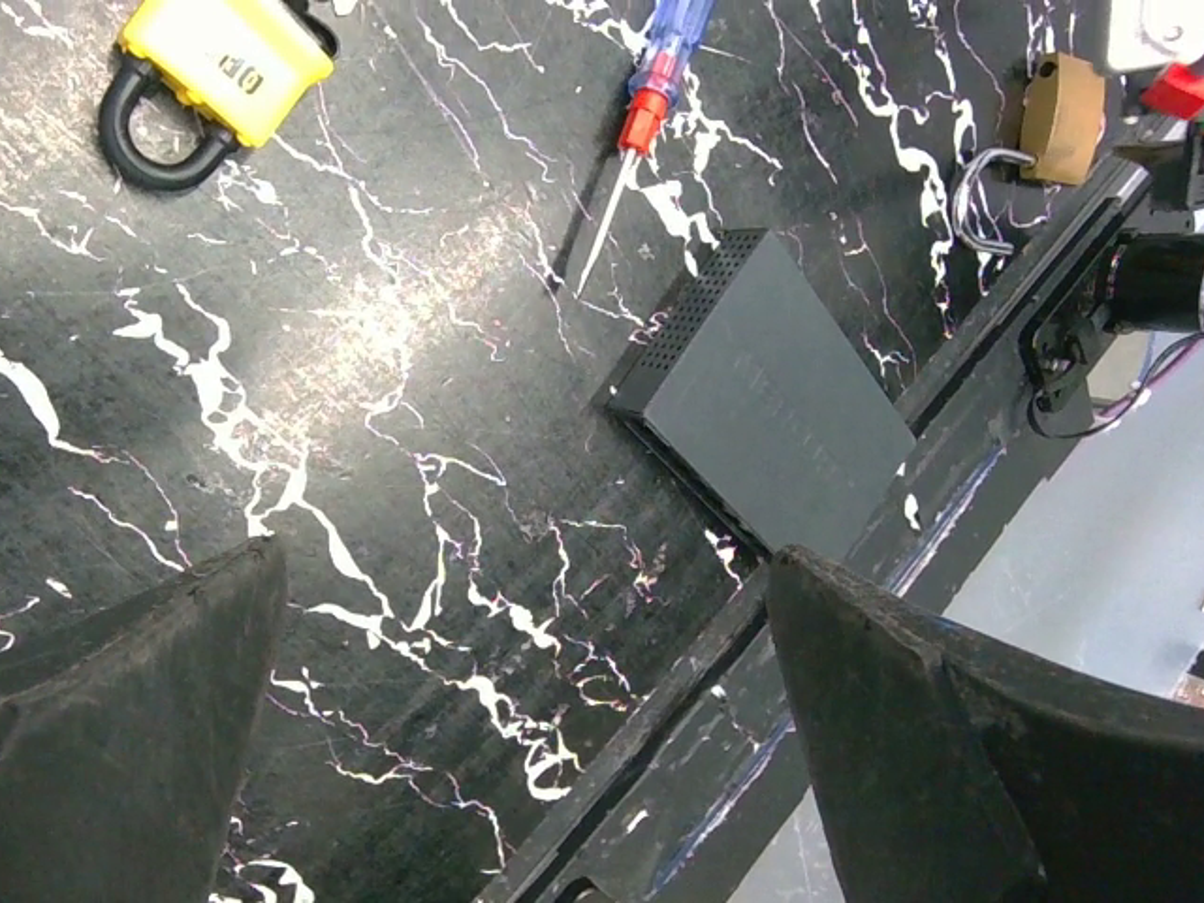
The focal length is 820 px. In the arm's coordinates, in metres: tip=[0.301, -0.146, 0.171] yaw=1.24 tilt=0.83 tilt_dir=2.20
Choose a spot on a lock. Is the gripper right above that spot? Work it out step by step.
Lock: at (237, 55)
Going straight down, the gripper lands at: (285, 424)
Offset right in the picture ~ -0.014 m
Offset up in the picture ~ 0.109 m
Picture right, in the arm's axes = (cos(yaw), sin(yaw)) = (cos(1.24), sin(1.24)) = (0.325, 0.946)
Picture up, in the arm's axes = (-sin(yaw), cos(yaw)) = (-0.946, 0.325)
Move = offset right * picture right + offset up * picture up = -0.014 * (0.325, 0.946) + 0.109 * (-0.946, 0.325) = (-0.108, 0.022) m
Target = tip + move = (0.301, -0.146) + (-0.108, 0.022) = (0.193, -0.124) m
Length of the move = sqrt((-0.108)**2 + 0.022**2) = 0.110 m
Lined up (within 0.02 m)? 0.110 >= 0.02, so no
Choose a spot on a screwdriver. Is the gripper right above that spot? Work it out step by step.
Screwdriver: at (648, 102)
Going straight down, the gripper lands at: (285, 424)
Offset right in the picture ~ 0.139 m
Offset up in the picture ~ 0.114 m
Picture right, in the arm's axes = (cos(yaw), sin(yaw)) = (cos(1.24), sin(1.24)) = (0.325, 0.946)
Picture up, in the arm's axes = (-sin(yaw), cos(yaw)) = (-0.946, 0.325)
Move = offset right * picture right + offset up * picture up = 0.139 * (0.325, 0.946) + 0.114 * (-0.946, 0.325) = (-0.063, 0.169) m
Target = tip + move = (0.301, -0.146) + (-0.063, 0.169) = (0.238, 0.023) m
Length of the move = sqrt((-0.063)**2 + 0.169**2) = 0.180 m
Lined up (within 0.02 m)? 0.180 >= 0.02, so no
